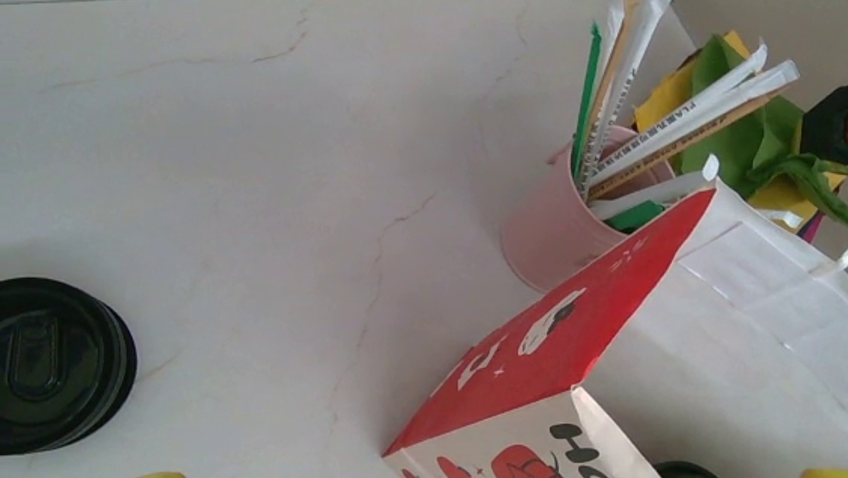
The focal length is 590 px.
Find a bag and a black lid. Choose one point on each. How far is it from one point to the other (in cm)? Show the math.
Bag: at (731, 346), depth ≈ 30.1 cm
Black lid: at (68, 356), depth ≈ 31.7 cm
Offset across the image ≈ 35.1 cm
Depth offset = 31.7 − 30.1 = 1.6 cm
Total distance = √(offset across the image² + depth offset²) = √(35.1² + 1.6²) = 35.1 cm
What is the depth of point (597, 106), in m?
0.40
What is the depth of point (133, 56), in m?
0.43
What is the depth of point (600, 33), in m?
0.36
